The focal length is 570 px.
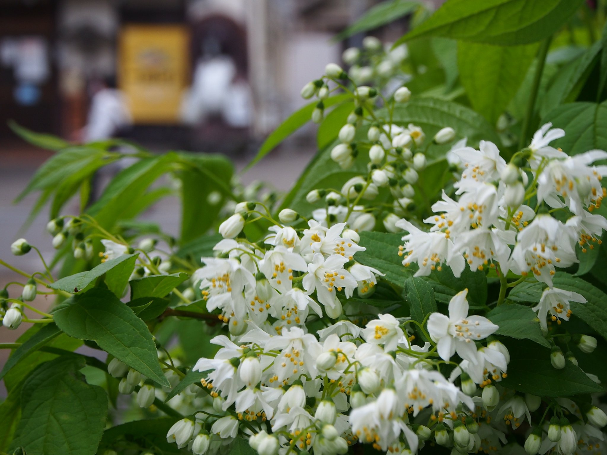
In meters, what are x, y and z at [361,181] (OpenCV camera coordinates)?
(0.08, -0.07, 0.82)

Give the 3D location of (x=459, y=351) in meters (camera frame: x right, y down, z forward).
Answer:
(0.16, 0.12, 0.58)

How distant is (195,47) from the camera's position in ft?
45.6

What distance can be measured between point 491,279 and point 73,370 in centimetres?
53

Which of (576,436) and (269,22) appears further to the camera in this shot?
(269,22)

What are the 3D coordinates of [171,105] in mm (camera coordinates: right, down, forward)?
(-3288, -3037, 14227)

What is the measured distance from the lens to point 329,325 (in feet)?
2.28

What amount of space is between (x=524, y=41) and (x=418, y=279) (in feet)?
1.40

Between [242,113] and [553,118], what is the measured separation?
1398 centimetres

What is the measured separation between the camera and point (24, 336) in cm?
75

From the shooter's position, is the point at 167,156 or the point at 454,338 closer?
the point at 454,338

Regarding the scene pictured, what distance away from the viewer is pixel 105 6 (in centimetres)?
1352

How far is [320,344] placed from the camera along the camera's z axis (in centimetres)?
60

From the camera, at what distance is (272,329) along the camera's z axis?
669 mm

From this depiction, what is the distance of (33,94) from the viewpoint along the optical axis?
13266mm

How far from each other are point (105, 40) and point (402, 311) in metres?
14.7

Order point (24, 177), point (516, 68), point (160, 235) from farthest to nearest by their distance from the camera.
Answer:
point (24, 177) → point (160, 235) → point (516, 68)

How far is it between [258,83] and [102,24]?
4.06 metres

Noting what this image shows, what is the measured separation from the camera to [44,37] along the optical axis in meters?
13.4

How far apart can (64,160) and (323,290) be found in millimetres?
774

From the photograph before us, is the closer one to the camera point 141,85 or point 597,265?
point 597,265

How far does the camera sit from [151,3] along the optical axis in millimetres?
13633

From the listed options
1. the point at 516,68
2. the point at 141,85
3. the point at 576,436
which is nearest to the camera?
the point at 576,436
